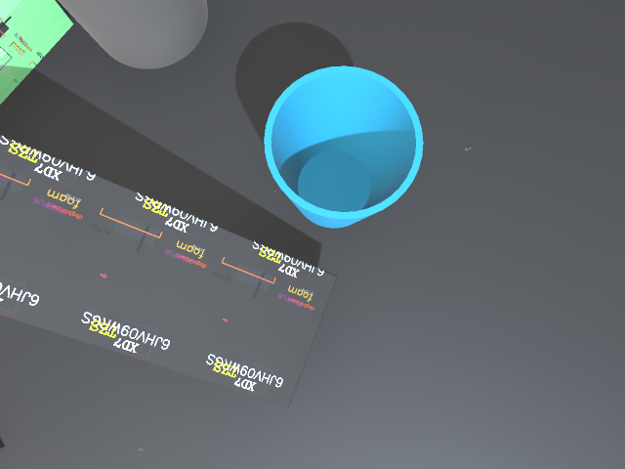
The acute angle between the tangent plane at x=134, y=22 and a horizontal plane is 86 deg.
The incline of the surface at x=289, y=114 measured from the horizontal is 83 deg.
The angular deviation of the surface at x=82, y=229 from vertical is 69 deg.
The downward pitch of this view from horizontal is 81 deg.
